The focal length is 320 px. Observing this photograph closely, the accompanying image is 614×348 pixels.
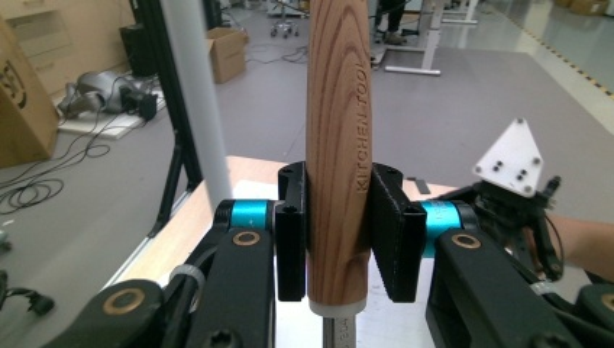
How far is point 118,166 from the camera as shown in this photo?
177.1 cm

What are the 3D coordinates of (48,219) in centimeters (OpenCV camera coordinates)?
(-119.4, 21.0, 143.9)

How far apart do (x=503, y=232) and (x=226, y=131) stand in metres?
1.93

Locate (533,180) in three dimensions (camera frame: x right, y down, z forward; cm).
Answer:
(21.2, 0.6, 29.3)

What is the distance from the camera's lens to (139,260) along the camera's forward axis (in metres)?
0.51

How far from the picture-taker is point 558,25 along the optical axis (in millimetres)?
4264

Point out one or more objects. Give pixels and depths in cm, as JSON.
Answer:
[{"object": "wooden handle", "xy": [338, 145], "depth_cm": 9.1}]

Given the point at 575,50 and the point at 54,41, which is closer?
the point at 54,41

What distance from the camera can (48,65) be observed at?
2.25 metres

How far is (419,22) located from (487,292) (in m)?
4.18

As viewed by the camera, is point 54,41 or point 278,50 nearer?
point 54,41

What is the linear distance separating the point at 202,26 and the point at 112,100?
232.7 cm

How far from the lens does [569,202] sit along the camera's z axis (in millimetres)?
1547

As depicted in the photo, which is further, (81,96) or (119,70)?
(119,70)

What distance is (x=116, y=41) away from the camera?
2761 millimetres

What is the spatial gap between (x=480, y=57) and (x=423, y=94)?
1.34 metres

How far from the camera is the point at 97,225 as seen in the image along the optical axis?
1.42 metres

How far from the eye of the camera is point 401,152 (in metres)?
1.88
